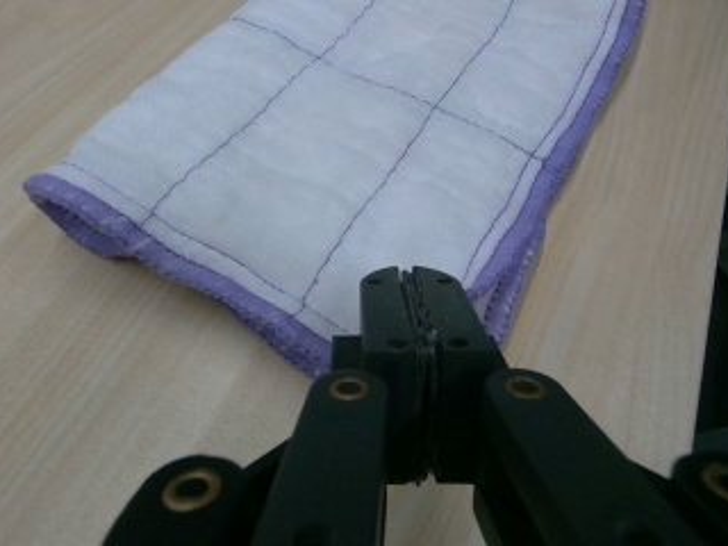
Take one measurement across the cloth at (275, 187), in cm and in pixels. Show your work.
Actual size: about 15.6 cm
Edge pixels: (26, 187), (558, 187)
Size in the image = 558 - 26 = 532 px
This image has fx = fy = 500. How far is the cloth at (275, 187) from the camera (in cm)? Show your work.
Depth = focal length * actual size / size in the image = 500 * 15.6 / 532 = 14.7 cm
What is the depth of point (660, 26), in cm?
20.7
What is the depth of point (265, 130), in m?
0.163
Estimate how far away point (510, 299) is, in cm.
13.6
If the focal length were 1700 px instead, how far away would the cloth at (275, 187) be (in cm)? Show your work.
Depth = focal length * actual size / size in the image = 1700 * 15.6 / 532 = 49.8 cm
